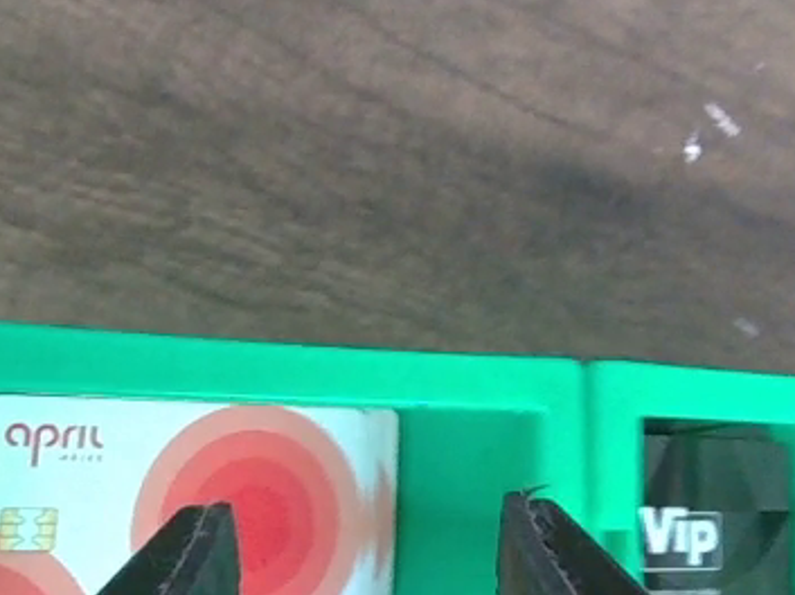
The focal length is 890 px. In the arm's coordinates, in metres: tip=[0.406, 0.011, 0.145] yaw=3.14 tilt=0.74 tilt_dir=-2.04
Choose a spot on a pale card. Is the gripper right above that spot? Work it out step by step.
Pale card: pixel (86, 501)
Where the gripper would land: (183, 490)
Error right in the picture ≈ -0.021 m
Error up in the picture ≈ -0.002 m
Picture right, in the arm's axes = (cos(yaw), sin(yaw)) = (cos(3.14), sin(3.14)) = (-1.000, 0.002)
Picture up, in the arm's axes = (-sin(yaw), cos(yaw)) = (-0.002, -1.000)
Move = error right * picture right + error up * picture up = -0.021 * (-1.000, 0.002) + (-0.002) * (-0.002, -1.000) = (0.021, 0.002) m
Target = tip + move = (0.406, 0.011) + (0.021, 0.002) = (0.427, 0.013) m
Length of the move = sqrt(0.021^2 + 0.002^2) = 0.021 m
Lined up (within 0.02 m)? 0.021 >= 0.02, so no
